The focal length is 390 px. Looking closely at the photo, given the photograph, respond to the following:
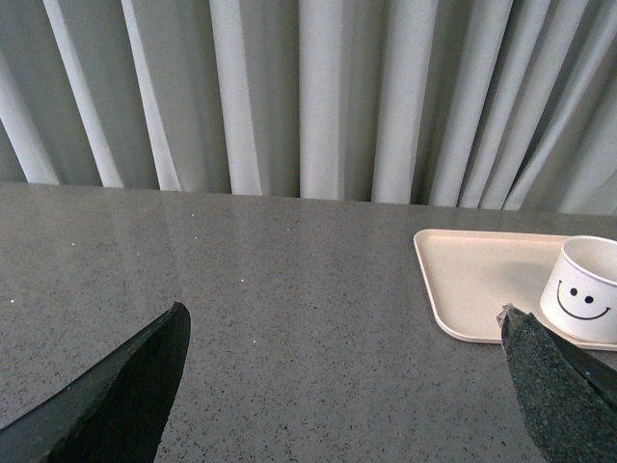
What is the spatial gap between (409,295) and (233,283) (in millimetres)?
219

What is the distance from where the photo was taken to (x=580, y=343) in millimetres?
399

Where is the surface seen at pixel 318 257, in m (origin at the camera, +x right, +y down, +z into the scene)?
(0.016, 0.028, 0.542)

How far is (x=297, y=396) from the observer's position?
13.64 inches

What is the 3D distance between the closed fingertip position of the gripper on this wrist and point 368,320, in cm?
34.3

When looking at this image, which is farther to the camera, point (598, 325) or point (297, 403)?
point (598, 325)

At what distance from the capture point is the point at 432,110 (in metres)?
0.62

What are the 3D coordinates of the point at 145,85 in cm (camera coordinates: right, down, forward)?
(-25.1, -23.4, 59.0)

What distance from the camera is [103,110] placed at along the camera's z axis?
0.64 m

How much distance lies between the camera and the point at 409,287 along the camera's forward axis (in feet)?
1.59

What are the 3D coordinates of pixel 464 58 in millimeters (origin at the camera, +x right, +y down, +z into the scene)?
(227, -259, 553)

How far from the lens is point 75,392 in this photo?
68 mm

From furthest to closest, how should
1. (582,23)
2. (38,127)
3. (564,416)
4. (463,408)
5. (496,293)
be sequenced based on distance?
1. (38,127)
2. (582,23)
3. (496,293)
4. (463,408)
5. (564,416)

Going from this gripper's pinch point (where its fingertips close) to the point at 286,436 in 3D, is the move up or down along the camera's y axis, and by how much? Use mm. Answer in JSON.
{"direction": "down", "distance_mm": 143}

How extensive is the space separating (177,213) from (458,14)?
52.4cm

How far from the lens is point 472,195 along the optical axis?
2.201 ft

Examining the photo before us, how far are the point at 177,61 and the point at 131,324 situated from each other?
1.343ft

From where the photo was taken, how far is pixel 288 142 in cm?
67.6

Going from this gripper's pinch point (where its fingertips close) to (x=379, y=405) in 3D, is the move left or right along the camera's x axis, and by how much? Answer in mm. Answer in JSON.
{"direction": "right", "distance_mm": 55}

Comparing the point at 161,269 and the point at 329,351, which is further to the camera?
the point at 161,269

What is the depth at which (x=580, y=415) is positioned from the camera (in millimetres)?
73

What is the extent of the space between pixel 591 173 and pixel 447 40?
323 millimetres

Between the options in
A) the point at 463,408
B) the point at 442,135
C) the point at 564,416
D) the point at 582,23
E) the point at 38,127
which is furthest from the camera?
the point at 38,127

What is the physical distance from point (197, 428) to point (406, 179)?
0.51 metres

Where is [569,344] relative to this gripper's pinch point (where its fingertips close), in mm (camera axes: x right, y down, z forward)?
(48, 2, -19)

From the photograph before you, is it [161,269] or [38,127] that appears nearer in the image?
[161,269]
